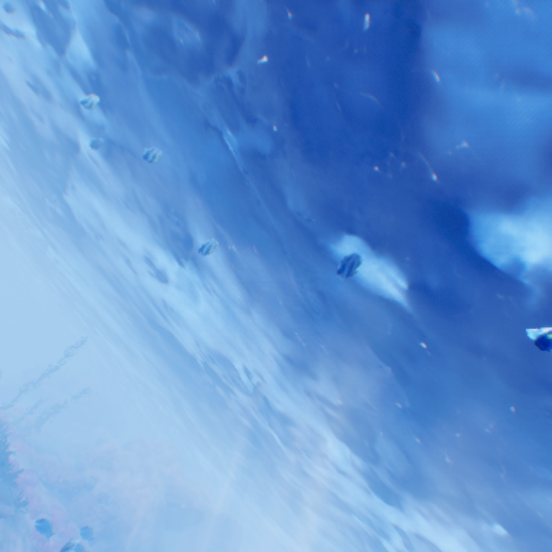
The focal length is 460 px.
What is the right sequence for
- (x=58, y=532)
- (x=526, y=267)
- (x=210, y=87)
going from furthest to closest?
1. (x=58, y=532)
2. (x=210, y=87)
3. (x=526, y=267)

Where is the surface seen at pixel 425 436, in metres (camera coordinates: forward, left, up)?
(13.36, -4.21, -4.66)

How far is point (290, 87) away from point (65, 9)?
766 cm

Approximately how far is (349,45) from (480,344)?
19.7 ft

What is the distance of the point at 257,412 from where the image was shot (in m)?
23.9

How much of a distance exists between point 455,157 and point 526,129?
106 centimetres

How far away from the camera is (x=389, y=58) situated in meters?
7.35

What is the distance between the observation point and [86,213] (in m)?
22.8

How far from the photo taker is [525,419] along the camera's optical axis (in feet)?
33.0

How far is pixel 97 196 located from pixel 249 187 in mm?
10957

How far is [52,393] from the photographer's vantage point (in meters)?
46.8

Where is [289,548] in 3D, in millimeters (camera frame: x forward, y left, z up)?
(49869, -1419, -30955)

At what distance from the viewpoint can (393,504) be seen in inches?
728

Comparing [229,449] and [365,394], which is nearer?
[365,394]

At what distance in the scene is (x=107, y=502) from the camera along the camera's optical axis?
27161 mm

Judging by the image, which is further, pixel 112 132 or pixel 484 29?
pixel 112 132

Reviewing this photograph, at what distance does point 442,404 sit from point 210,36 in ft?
32.2

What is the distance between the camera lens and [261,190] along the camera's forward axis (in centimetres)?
1147

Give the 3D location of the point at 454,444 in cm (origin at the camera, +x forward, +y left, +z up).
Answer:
(1254, -471, -455)

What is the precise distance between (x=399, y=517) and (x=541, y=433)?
11.3m

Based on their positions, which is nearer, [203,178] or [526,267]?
[526,267]

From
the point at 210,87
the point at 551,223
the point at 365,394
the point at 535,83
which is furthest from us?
the point at 365,394

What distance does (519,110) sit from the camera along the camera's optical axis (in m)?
6.60
